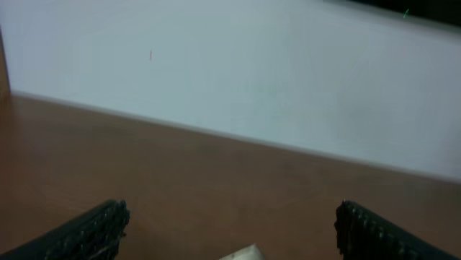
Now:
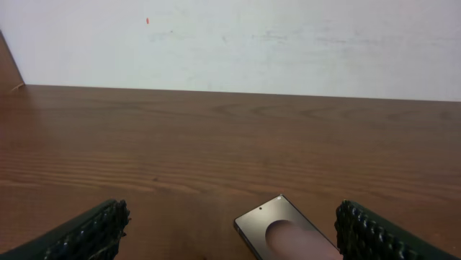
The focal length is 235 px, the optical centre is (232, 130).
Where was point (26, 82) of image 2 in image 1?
[12, 92]
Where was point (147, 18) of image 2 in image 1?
[150, 54]
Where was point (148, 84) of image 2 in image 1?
[138, 113]
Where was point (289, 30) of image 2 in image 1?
[279, 87]
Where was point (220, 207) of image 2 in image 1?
[193, 251]
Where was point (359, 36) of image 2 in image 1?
[338, 102]
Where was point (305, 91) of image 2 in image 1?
[286, 142]
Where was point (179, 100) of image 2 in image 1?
[167, 134]
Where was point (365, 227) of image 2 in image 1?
on the gripper
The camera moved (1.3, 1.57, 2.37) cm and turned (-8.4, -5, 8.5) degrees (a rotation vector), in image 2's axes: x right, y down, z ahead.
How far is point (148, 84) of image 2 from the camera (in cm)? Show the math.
Same point in image 1: (138, 113)
Lens distortion: small
With the camera's turn undone = (138, 113) rotated by (8.4, 5, -8.5) degrees = (156, 91)
Parallax in x = 156 - 148 = 8 px, too small to triangulate
Estimated depth ≈ 60.2 cm
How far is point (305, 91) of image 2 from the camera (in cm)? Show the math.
Same point in image 1: (286, 142)
Lens distortion: small
With the camera's turn undone = (286, 142) rotated by (8.4, 5, -8.5) degrees = (307, 97)
Parallax in y = 97 - 91 = 6 px, too small to triangulate
Estimated depth ≈ 61.4 cm
